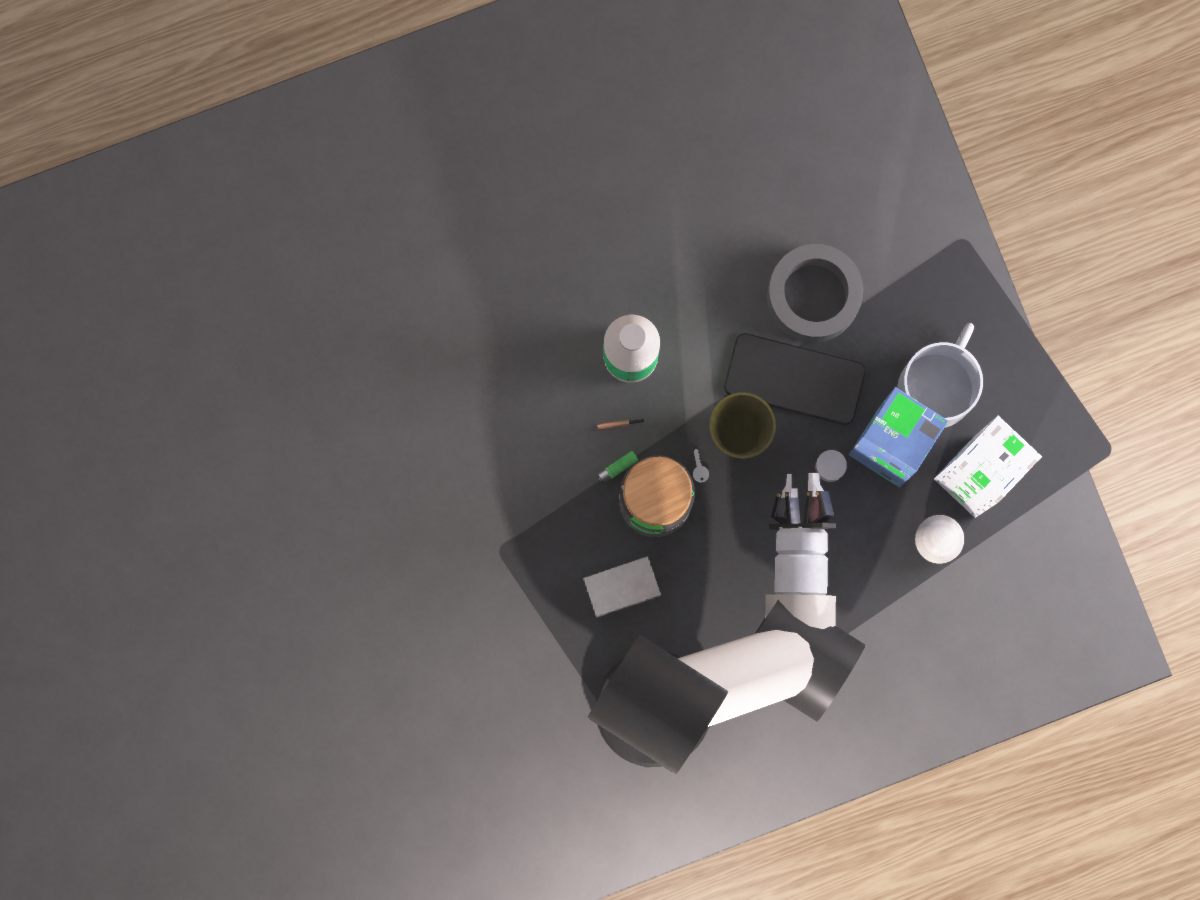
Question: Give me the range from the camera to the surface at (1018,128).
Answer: about 14.5 feet

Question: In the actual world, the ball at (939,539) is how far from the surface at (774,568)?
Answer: about 0.7 feet

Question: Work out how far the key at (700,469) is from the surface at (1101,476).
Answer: about 3.2 feet

